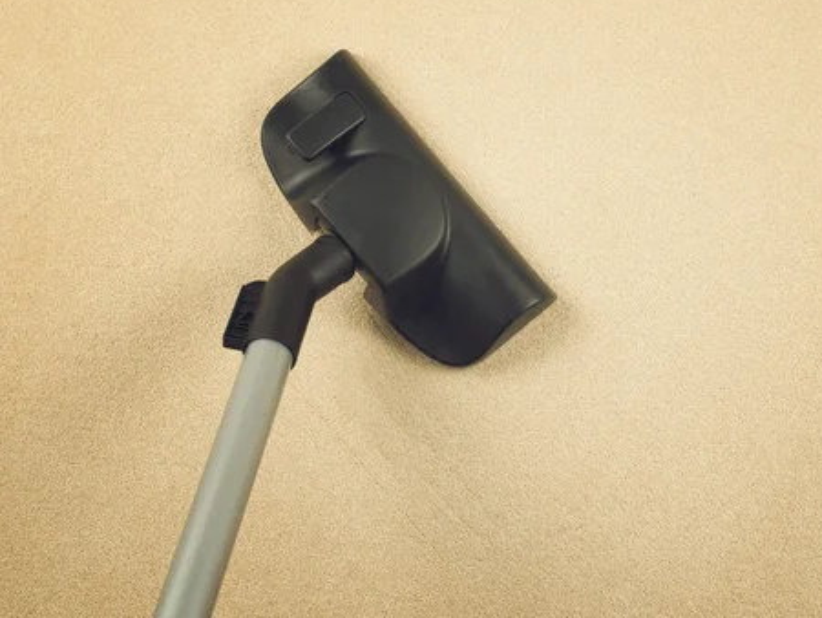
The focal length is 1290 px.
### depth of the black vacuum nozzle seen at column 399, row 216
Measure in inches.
It's roughly 41.7 in from the lens.

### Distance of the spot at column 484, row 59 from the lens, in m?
1.222 m from the camera.

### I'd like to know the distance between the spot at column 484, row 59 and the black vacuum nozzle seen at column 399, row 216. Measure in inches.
It comes to 9.1 in.

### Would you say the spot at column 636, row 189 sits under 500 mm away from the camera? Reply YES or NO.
NO

